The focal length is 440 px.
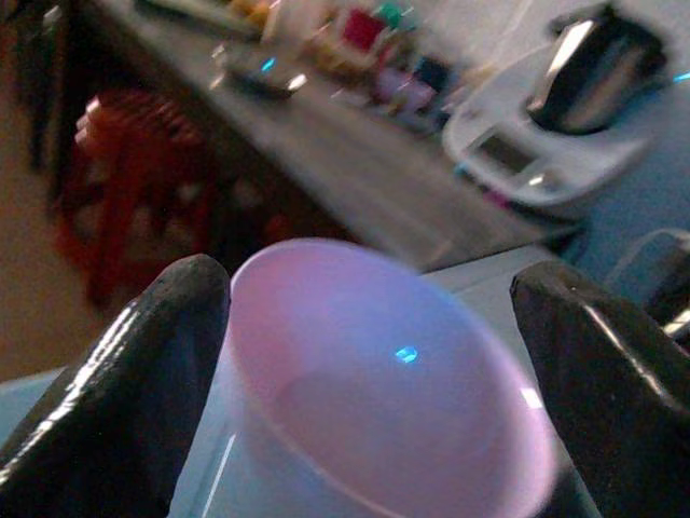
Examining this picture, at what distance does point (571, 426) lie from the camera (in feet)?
0.265

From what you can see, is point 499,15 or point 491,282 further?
point 499,15

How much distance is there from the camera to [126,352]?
0.208ft

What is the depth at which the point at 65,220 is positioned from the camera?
1.021m

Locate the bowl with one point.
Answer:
(377, 390)

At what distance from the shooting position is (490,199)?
74.8 cm

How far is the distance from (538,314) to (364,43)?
1.107 meters

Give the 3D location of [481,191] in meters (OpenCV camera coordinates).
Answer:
(0.237, -0.107, 0.760)

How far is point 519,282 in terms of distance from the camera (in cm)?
9.8

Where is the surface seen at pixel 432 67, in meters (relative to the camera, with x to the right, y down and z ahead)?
(0.205, -0.435, 1.021)

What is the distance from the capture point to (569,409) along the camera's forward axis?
8.2 cm

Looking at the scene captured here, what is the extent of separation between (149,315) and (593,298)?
75 mm

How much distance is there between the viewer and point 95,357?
63 mm

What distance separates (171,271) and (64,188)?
1130 mm

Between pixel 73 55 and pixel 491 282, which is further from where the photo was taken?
pixel 73 55

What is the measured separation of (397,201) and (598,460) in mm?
474

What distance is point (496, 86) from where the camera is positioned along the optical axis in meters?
0.826

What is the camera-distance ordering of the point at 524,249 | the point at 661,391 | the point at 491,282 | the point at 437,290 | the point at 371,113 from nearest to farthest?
the point at 661,391, the point at 437,290, the point at 491,282, the point at 524,249, the point at 371,113
